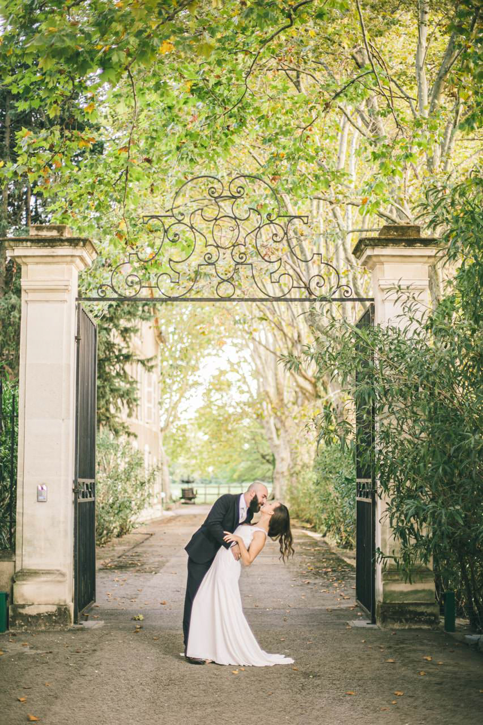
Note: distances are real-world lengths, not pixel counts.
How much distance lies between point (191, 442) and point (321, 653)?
4956cm

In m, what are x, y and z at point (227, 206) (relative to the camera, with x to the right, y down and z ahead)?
(-0.34, -3.78, 19.69)

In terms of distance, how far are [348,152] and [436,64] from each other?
390cm

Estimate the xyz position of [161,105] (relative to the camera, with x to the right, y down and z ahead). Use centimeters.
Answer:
(-137, -439, 1384)

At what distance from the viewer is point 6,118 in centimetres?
1717

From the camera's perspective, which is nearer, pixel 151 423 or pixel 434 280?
pixel 434 280

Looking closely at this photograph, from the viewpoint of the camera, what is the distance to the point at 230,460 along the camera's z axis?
55.2 meters

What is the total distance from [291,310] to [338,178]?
23.5 ft

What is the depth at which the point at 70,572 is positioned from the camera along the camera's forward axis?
885 cm

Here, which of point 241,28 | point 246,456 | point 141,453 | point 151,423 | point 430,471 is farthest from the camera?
point 246,456

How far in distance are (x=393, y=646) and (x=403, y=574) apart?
31.0 inches

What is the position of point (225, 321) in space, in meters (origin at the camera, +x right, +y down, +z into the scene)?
(-0.59, -1.53, 30.30)

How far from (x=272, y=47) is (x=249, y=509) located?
23.7ft

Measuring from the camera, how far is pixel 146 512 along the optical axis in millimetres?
32406

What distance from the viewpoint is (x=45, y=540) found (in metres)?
8.83

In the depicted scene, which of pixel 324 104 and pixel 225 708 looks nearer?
pixel 225 708

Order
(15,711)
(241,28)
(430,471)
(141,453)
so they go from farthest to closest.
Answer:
(141,453)
(241,28)
(430,471)
(15,711)

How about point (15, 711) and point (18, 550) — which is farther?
point (18, 550)

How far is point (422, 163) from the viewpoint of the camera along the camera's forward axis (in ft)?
53.2

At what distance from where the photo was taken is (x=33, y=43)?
6910 mm

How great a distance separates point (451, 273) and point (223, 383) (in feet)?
88.4

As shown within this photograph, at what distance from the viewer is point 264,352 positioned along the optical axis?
31.2 meters

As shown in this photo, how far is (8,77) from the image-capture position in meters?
10.5
